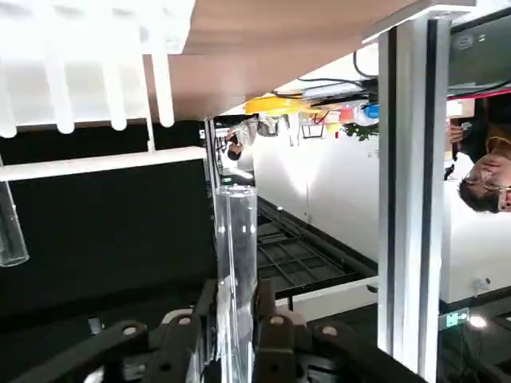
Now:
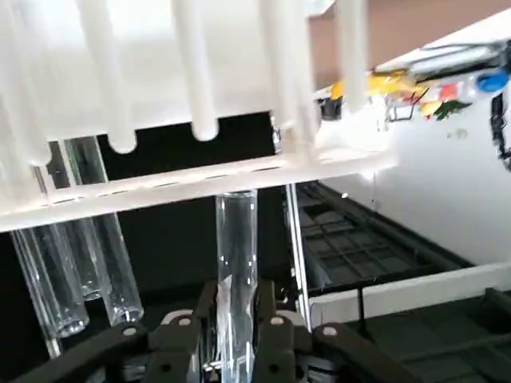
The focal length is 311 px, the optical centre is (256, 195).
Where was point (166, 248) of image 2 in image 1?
[88, 255]
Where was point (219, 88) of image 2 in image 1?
[90, 98]
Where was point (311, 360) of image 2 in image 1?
on the gripper
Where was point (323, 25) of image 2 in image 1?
[199, 57]
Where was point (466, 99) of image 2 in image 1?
[360, 122]
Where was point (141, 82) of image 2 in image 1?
[31, 90]
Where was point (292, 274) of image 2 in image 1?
hidden
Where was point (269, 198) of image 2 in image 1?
[197, 205]
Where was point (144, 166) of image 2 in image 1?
hidden
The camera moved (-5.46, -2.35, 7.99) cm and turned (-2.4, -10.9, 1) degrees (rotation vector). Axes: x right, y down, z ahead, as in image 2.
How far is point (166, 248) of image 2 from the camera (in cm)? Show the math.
In image 1: (88, 255)
Lens distortion: small
Without the rotation = (88, 255) rotated by (2.4, 10.9, -1) degrees = (160, 240)
Disparity in y = 240 − 248 = -8 px, too small to triangulate
Depth ≈ 137.6 cm
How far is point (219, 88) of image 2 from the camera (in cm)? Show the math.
In image 1: (90, 98)
Lens distortion: small
Without the rotation = (90, 98) rotated by (2.4, 10.9, -1) degrees = (157, 94)
Disparity in x = 157 − 219 = -62 px
Pixels from centre = 157 − 256 = -99 px
Depth = (focal length × move right − pixels from centre × move ahead) ÷ disparity = (311 × (-5.46) − (-99) × 7.99) ÷ (-62) = (-1698.06 − (-791.01)) ÷ (-62) = -907.05 ÷ (-62) = 14.6 cm
